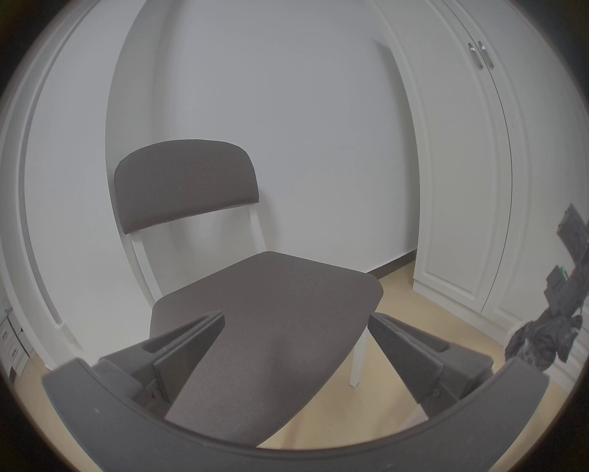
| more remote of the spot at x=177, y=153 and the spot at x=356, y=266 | the spot at x=356, y=266 |
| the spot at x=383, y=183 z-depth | 77.4 centimeters |
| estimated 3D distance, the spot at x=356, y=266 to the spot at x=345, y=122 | 74.4 centimeters |
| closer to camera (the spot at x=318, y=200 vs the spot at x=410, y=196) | the spot at x=318, y=200 |
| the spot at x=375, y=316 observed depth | 8.3 centimeters |
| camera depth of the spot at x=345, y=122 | 63.4 centimeters |
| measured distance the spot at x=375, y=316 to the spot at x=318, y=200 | 63.9 centimeters |
